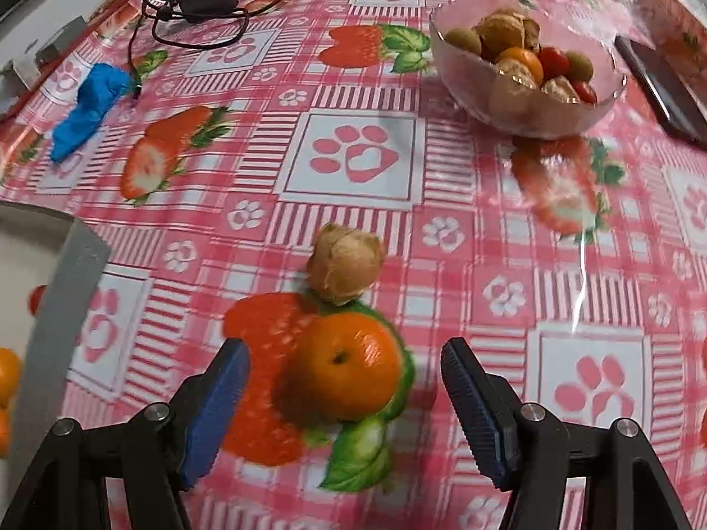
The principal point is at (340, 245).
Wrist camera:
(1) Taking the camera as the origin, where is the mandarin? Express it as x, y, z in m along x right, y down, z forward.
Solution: [0.001, 0.036, 0.105]
